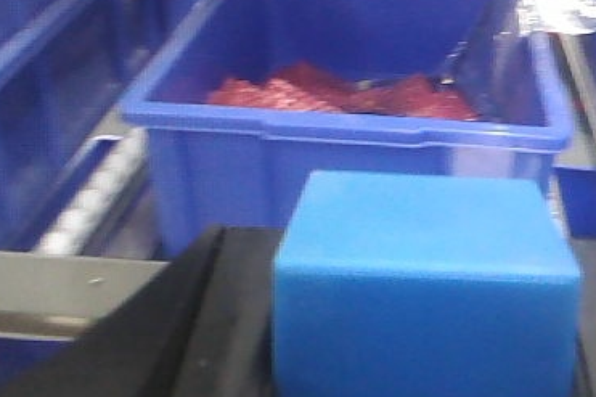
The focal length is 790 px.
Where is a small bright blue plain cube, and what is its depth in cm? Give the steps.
Pixel: (424, 312)
Edges: (275, 352), (574, 352)
Size in pixels = 574 - 275 = 299 px
Real size ~ 3.4 cm
Distance from the camera = focal length * real size / size in pixels = 790 * 3.4 / 299 = 9.0 cm
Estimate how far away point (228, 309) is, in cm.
9.6
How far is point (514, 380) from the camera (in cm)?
9.1
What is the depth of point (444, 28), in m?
1.032
